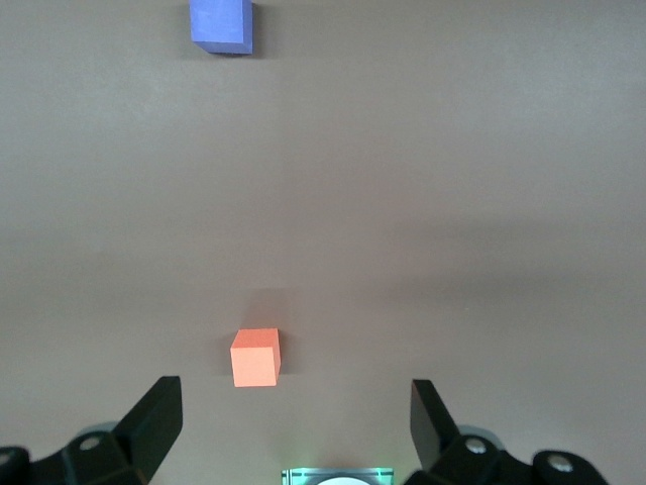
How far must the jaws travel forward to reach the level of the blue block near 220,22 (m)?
0.313

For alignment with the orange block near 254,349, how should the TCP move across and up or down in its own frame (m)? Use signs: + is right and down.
[-0.086, 0.133]

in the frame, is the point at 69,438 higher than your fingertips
no

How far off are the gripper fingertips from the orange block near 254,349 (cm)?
40.9

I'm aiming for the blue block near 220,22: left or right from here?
left

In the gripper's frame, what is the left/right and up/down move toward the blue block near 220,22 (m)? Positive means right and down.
[-0.106, -0.278]

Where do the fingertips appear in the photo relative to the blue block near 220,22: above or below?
below

